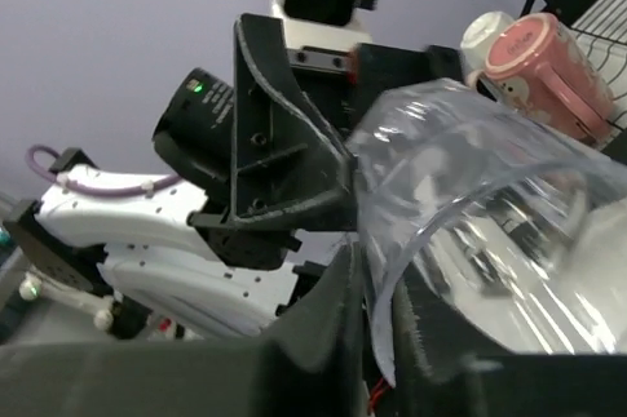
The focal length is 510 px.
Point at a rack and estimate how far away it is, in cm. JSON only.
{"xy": [626, 10], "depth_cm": 62.1}
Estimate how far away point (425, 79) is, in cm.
27.8
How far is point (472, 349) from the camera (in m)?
0.078
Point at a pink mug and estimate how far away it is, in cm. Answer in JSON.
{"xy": [537, 66], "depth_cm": 47.6}
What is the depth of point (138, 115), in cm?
69.3
